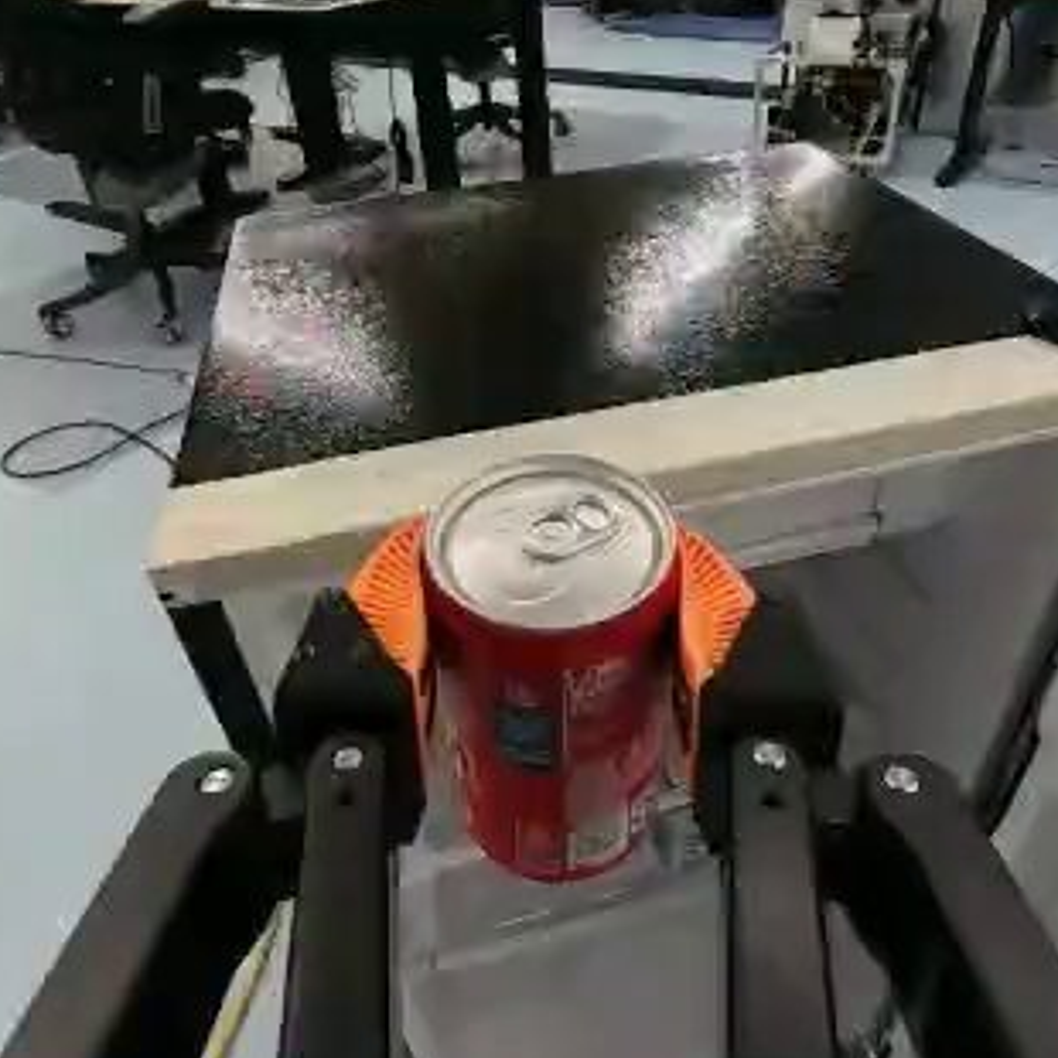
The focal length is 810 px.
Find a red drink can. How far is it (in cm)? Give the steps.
Pixel: (547, 551)
Opposite edges: (549, 459), (549, 878)
Span in pixels = 878 − 459 = 419 px
True span ≈ 9.1 cm
Distance = focal length × true span / span in pixels = 810 × 9.1 / 419 = 17.6 cm
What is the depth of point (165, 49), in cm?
187.8
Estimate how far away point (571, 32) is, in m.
5.469
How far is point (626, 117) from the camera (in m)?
3.821
